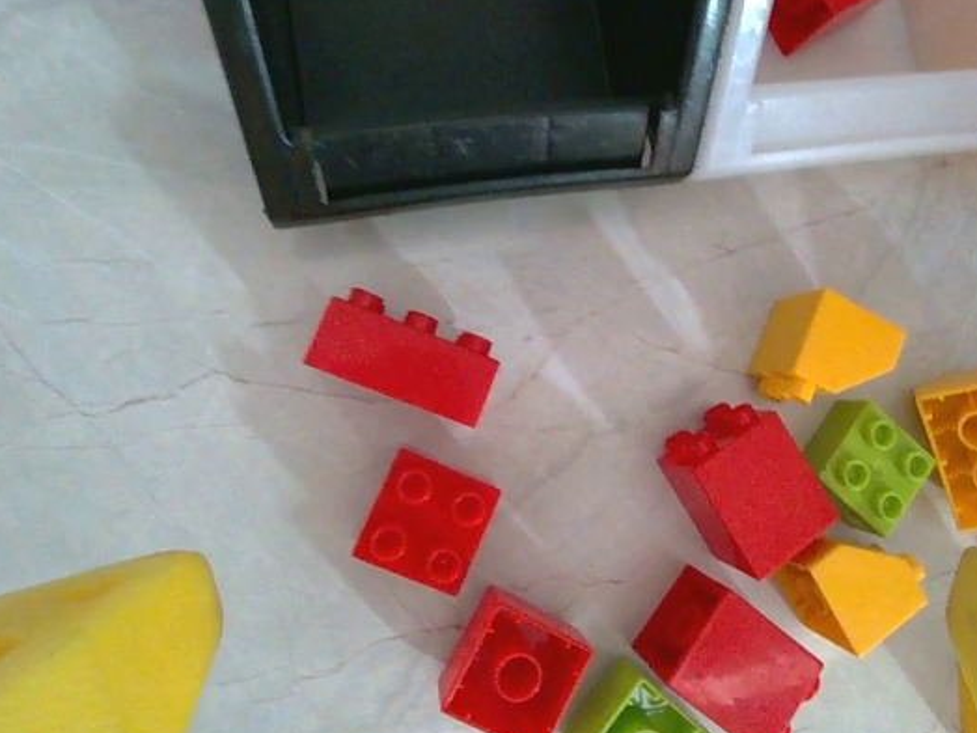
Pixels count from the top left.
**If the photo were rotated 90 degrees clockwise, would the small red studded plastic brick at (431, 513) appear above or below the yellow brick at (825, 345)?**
above

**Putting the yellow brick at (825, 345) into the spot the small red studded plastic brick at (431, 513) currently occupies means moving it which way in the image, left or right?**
left

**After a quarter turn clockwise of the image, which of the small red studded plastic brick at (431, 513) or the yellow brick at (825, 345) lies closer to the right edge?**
the yellow brick

